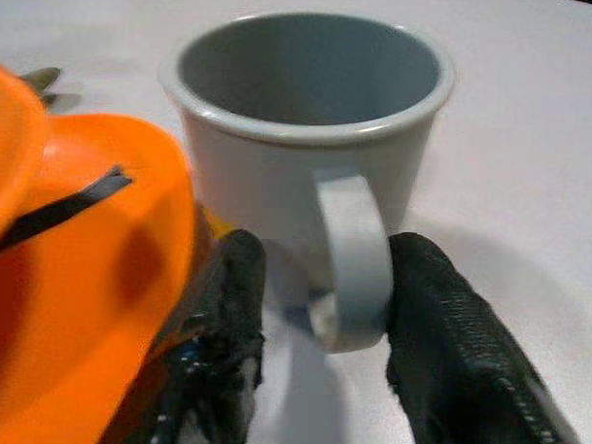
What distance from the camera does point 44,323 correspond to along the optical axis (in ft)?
0.507

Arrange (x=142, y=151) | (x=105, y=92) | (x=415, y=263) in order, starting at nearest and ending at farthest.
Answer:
(x=415, y=263) → (x=142, y=151) → (x=105, y=92)

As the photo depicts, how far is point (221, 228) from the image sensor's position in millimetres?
132

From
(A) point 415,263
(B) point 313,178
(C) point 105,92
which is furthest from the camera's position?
(C) point 105,92

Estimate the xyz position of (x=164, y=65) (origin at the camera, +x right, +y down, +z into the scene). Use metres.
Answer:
(-0.040, -0.047, 0.119)

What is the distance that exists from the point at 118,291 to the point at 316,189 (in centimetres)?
10.7

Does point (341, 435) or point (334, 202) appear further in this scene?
point (341, 435)

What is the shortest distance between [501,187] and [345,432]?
14.9cm

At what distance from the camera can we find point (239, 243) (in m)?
0.092

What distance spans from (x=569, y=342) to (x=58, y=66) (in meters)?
0.368

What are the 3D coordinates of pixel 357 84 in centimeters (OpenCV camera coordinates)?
(2.4, -5.5, 15.7)

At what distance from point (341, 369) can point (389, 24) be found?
0.120 meters

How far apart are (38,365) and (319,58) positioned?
155 millimetres

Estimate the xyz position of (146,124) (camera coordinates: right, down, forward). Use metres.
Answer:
(-0.077, -0.050, 0.203)

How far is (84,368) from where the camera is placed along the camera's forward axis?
141 millimetres

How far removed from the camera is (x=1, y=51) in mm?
331

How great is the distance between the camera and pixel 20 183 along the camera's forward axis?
4.46 inches

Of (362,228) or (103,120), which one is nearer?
(362,228)

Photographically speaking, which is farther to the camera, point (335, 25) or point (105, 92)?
point (105, 92)

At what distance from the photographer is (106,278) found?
166 millimetres

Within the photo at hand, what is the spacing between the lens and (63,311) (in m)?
0.157

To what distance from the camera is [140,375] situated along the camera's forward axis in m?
0.062

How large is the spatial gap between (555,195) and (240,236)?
0.181m
